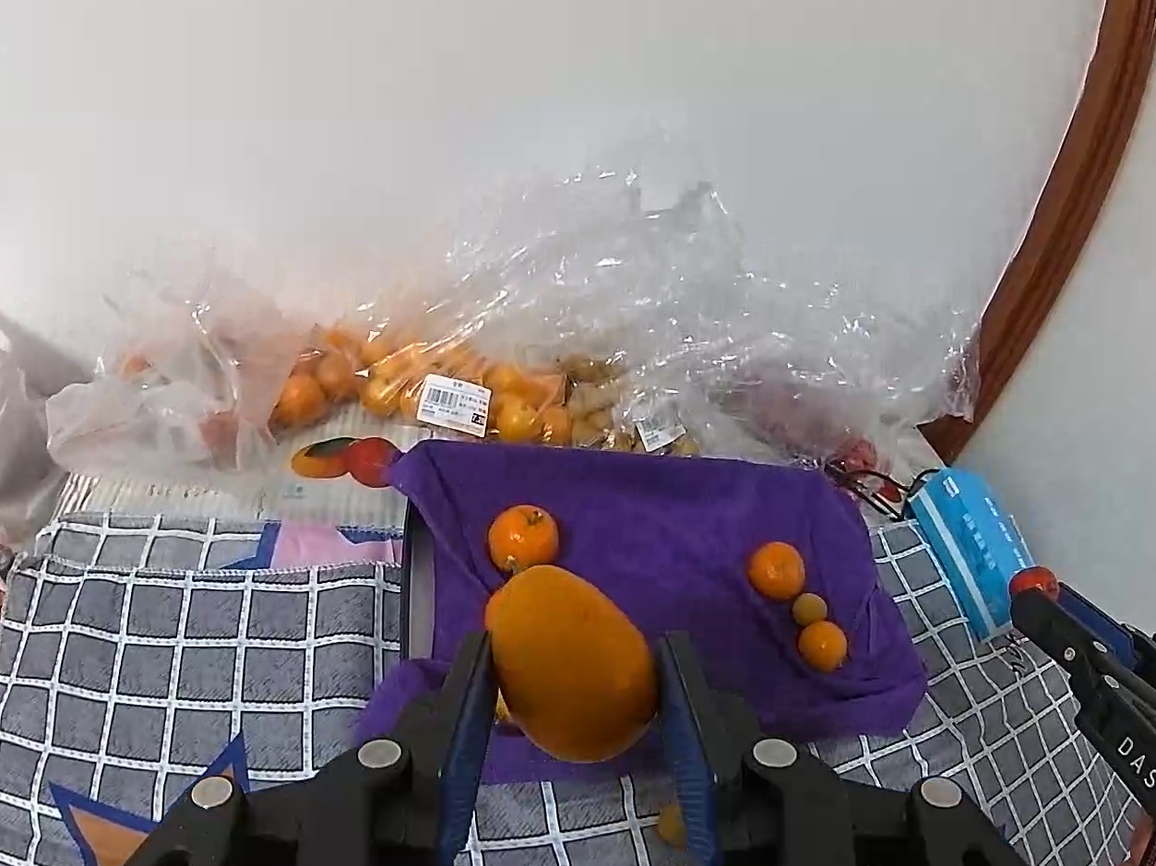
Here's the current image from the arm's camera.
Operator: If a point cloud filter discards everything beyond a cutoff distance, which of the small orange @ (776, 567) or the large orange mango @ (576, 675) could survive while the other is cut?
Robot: the large orange mango
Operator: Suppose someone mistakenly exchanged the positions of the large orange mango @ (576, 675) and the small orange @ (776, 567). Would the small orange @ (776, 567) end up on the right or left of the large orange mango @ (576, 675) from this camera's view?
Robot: left
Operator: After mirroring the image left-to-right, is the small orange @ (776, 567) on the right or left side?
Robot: left
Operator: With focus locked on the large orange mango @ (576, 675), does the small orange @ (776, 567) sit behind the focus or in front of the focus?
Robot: behind the focus
